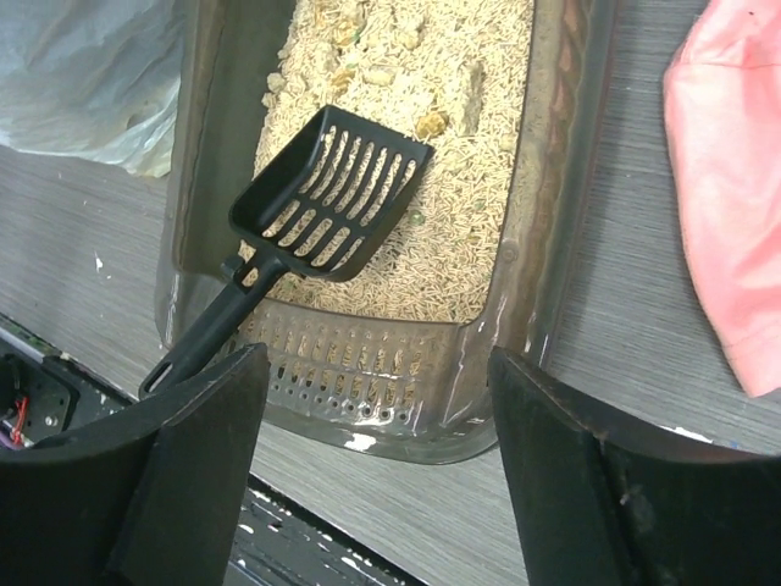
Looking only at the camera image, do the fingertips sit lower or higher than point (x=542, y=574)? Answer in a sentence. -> The fingertips are higher in the camera image.
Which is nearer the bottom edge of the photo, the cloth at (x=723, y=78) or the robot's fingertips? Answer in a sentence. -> The robot's fingertips are closer to the bottom edge than the cloth at (x=723, y=78).
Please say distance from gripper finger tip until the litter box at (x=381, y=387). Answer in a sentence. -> That's about 10.1 cm.
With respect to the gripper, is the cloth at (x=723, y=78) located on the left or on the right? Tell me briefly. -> Right for the cloth at (x=723, y=78).
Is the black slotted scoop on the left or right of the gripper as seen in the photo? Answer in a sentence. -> The answer is left.
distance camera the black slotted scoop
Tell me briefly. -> Looks like 33.5 cm.
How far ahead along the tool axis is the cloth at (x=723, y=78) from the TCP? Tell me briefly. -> About 16.4 cm, forward only.
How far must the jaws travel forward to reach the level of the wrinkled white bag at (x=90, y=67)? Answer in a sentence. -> It's 24.1 cm.
